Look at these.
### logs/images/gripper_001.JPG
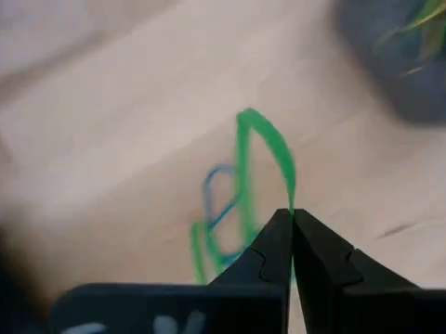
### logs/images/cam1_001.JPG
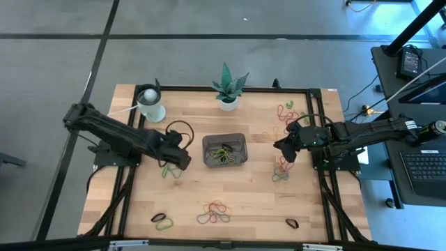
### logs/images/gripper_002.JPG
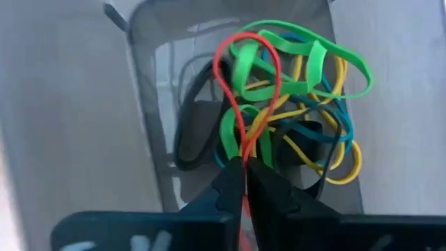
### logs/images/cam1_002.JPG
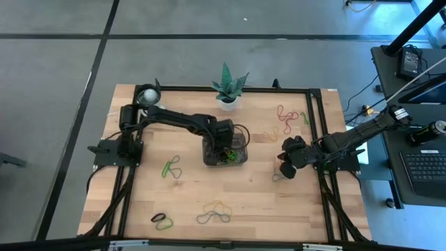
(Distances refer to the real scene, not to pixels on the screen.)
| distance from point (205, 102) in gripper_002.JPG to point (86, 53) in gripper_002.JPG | 7.3 cm. |
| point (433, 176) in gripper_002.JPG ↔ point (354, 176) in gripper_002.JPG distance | 5.4 cm. |
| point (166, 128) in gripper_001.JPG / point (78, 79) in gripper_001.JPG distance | 7.4 cm. |
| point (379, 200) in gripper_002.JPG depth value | 13.7 cm. |
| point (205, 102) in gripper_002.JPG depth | 12.8 cm. |
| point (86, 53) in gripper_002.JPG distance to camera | 12.6 cm. |
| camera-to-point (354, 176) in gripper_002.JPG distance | 13.2 cm. |
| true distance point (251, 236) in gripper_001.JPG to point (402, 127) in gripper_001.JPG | 14.6 cm. |
